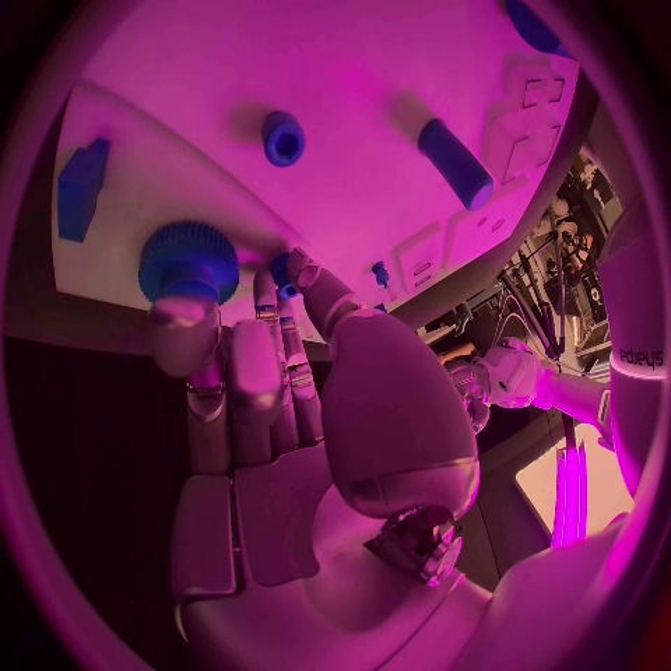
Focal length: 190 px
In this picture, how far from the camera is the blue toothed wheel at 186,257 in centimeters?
7.3 cm

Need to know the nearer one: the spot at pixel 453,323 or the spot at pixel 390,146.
the spot at pixel 390,146

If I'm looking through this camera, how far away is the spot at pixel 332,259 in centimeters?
13.9 cm

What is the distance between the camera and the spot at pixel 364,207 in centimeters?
10.2 cm

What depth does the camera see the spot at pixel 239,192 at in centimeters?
7.3 cm

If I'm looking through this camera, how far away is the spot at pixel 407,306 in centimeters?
35.4 cm

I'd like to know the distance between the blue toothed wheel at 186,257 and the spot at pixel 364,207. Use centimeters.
9.9 cm

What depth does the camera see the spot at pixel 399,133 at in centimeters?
6.2 cm

